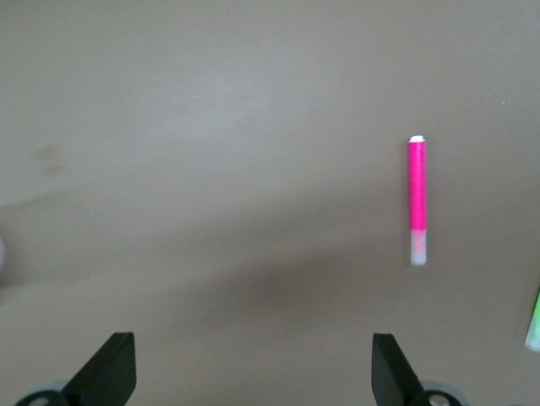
I'd like the distance from the camera to the point at <62, 401>. Answer in millimetres.
=> 109mm
How far apart, point to point, are the point at <199, 390> and the point at <101, 99>? Answer in millimetres.
=> 313mm
Please verify whether the lens is less than 600mm from the point at <285, 187>.
=> yes
Range to the point at <340, 302>? Answer in millimetres.
=> 425mm
Taking depth into account, what's the distance between the point at <11, 264> and the point at <285, 187>? Answer in millimetres.
=> 281mm
How far apart, point to point, are the point at <62, 401> and the point at <340, 302>? Answer in millimetres.
=> 346mm
